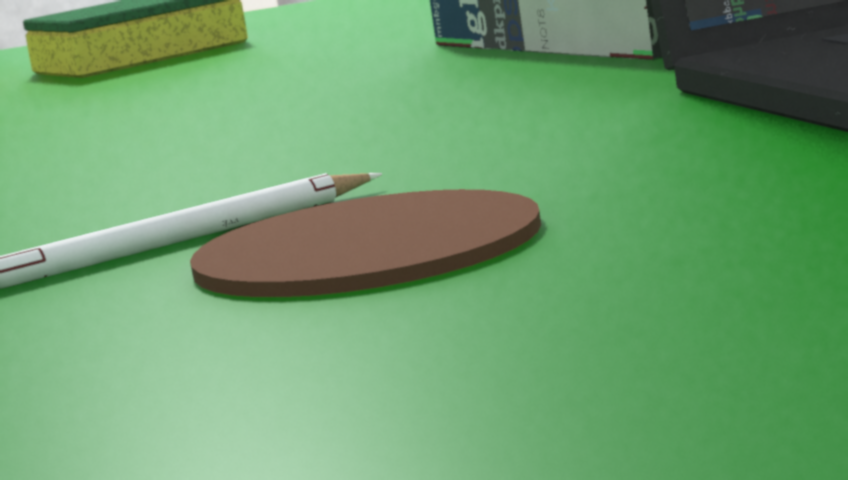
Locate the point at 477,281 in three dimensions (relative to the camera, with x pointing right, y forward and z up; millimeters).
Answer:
(13, 467, -10)

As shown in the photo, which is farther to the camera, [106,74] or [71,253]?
[106,74]

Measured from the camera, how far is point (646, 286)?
44.0cm

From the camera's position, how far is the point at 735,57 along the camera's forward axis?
665 mm

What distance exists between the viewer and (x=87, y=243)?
0.546 m

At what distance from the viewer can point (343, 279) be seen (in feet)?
1.559

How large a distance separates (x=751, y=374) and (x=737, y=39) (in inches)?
13.32

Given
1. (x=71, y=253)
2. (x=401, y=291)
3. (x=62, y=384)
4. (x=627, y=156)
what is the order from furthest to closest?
(x=627, y=156), (x=71, y=253), (x=401, y=291), (x=62, y=384)

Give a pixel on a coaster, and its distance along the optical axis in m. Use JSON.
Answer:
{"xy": [365, 243], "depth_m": 0.507}

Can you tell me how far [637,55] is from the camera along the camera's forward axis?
0.774m

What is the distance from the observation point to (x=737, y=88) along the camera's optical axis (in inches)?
25.03

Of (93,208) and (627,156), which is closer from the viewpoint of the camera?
(627,156)

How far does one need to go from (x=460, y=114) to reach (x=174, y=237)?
0.178m

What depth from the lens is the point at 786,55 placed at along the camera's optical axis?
25.72 inches

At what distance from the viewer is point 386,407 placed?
381 millimetres

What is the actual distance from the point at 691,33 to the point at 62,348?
30.0 centimetres

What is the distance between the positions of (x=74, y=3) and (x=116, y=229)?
4193 mm

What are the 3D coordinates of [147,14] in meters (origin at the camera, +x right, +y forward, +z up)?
(-0.142, 1.008, 0.116)
